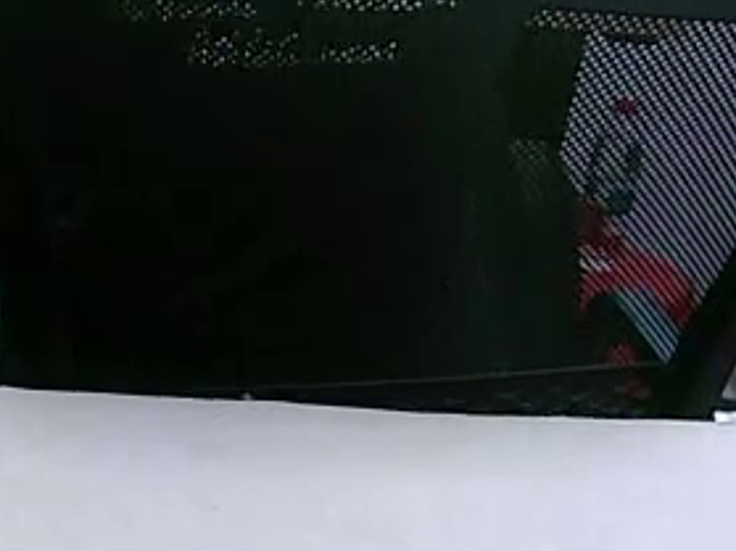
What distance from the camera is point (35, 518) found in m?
0.387

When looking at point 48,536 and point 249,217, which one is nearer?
point 48,536

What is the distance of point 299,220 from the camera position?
2.065ft

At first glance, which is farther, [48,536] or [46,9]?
[46,9]

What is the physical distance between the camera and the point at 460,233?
2.090 feet

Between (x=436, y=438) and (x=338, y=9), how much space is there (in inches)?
8.60

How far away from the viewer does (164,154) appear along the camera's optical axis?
0.609 m

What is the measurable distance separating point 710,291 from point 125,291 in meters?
0.306

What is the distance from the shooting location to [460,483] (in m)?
0.448

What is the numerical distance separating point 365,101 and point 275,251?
0.305ft

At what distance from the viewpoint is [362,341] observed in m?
0.664

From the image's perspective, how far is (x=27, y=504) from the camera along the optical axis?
392 millimetres

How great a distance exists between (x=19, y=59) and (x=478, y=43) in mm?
220

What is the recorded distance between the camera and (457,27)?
1.913 ft

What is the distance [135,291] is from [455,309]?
0.173 m

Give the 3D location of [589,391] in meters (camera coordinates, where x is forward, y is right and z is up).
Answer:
(0.685, 0.121, -0.065)

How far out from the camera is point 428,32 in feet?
1.917

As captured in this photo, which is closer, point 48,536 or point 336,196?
point 48,536

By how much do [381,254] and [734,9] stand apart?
0.196 m

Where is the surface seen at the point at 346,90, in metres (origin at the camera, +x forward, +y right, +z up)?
(0.597, -0.011, 0.089)

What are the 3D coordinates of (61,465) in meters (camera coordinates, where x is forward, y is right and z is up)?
(0.415, -0.109, -0.067)
